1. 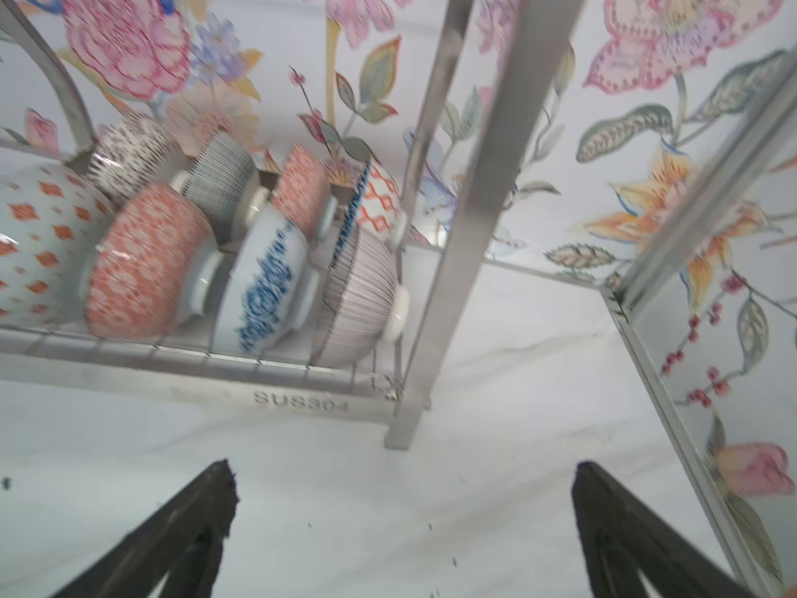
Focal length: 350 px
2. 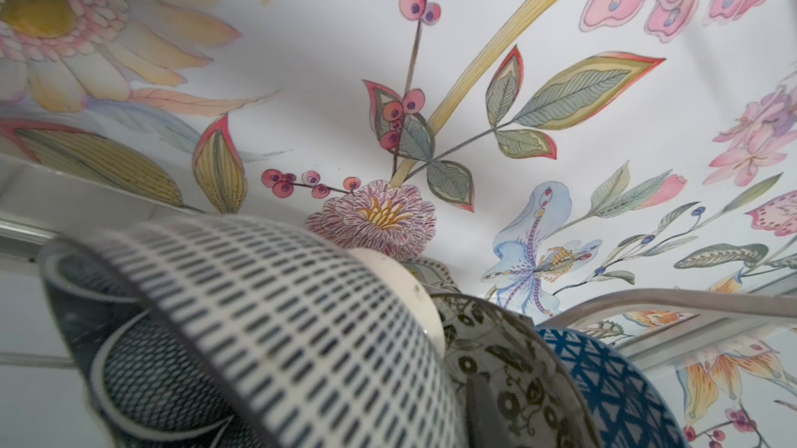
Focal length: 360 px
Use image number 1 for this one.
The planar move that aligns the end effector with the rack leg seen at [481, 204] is 4 centimetres right and 5 centimetres up.
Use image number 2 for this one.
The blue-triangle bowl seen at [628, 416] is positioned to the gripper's right.
